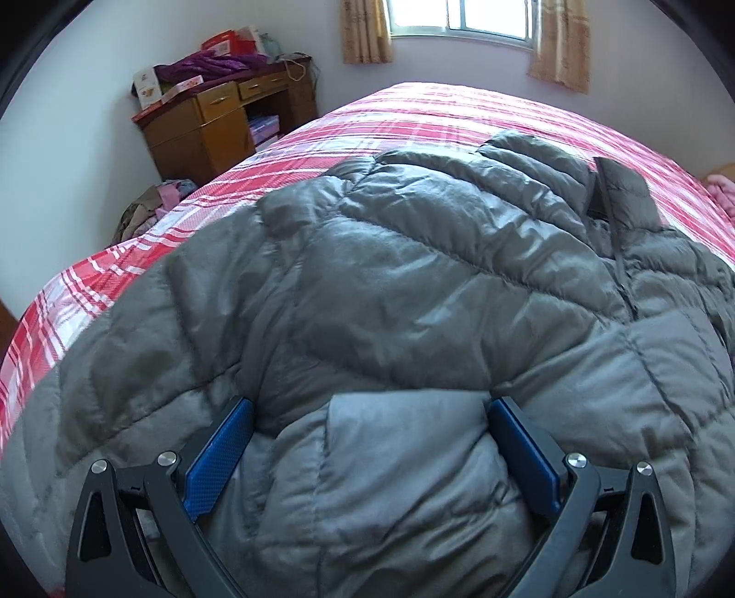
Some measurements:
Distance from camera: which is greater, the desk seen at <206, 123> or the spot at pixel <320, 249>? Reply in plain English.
For the desk seen at <206, 123> versus the spot at pixel <320, 249>, the deeper object is the desk seen at <206, 123>.
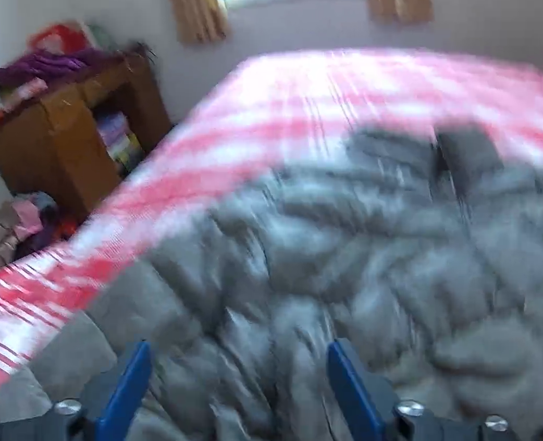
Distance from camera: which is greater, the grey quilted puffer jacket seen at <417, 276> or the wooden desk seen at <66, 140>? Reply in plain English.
For the grey quilted puffer jacket seen at <417, 276> versus the wooden desk seen at <66, 140>, the deeper object is the wooden desk.
